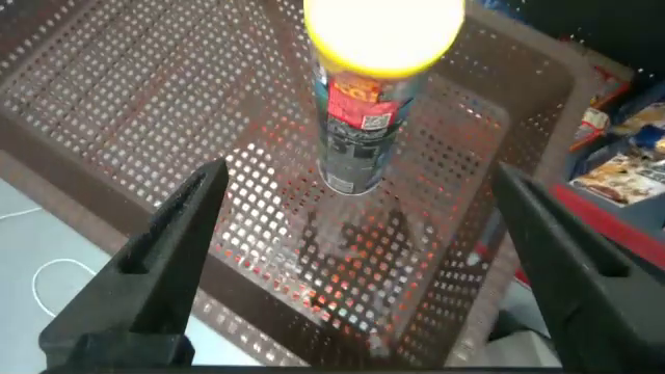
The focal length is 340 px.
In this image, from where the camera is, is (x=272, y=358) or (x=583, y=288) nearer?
(x=583, y=288)

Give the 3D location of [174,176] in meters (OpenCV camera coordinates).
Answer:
(-0.166, -0.016, 0.351)

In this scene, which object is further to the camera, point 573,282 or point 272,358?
point 272,358

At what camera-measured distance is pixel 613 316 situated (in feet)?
0.234

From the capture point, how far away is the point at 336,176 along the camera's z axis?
12.12 inches

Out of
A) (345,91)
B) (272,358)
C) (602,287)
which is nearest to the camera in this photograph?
(602,287)

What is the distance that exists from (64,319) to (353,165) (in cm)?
21.3

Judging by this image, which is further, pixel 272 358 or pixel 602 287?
pixel 272 358

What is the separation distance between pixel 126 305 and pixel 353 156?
0.190m

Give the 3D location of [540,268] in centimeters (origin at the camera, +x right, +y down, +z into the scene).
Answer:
(5.9, 2.2, 9.7)

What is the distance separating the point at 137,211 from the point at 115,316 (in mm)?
286

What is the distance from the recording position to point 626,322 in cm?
6.8

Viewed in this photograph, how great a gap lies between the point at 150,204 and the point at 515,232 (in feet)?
1.104

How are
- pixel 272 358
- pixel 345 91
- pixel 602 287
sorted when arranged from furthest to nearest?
pixel 272 358
pixel 345 91
pixel 602 287

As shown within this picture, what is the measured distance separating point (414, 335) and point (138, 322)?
276 millimetres

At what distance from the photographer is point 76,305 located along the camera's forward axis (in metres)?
0.071

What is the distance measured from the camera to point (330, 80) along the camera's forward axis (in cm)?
17.0

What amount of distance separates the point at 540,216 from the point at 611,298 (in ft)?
0.097

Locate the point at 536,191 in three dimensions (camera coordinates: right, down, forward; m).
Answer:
(0.065, 0.000, 0.108)

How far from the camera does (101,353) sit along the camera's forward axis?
6.1 centimetres

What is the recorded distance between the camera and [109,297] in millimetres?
73

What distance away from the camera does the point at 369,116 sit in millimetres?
187

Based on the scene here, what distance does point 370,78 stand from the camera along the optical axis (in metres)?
0.154
